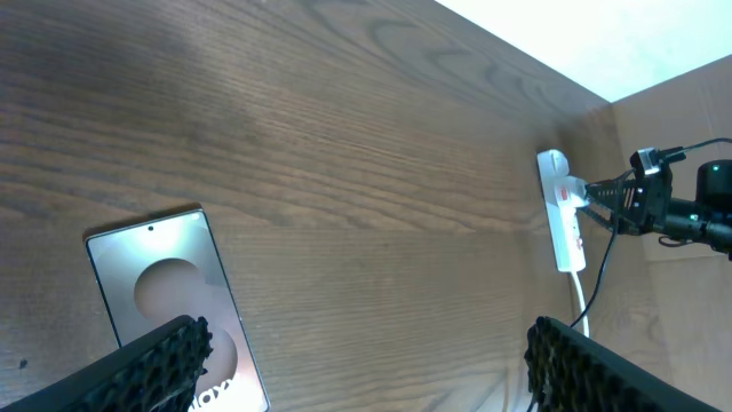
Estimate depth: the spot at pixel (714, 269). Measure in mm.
780 millimeters or so.
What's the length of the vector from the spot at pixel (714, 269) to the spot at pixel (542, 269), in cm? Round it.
Close to 50 centimeters.
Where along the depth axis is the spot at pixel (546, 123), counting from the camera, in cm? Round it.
70 centimeters or so.
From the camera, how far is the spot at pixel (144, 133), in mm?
The spot at pixel (144, 133) sits about 277 millimeters away.
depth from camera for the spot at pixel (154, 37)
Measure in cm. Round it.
About 30 centimeters.
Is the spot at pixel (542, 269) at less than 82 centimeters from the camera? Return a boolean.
true
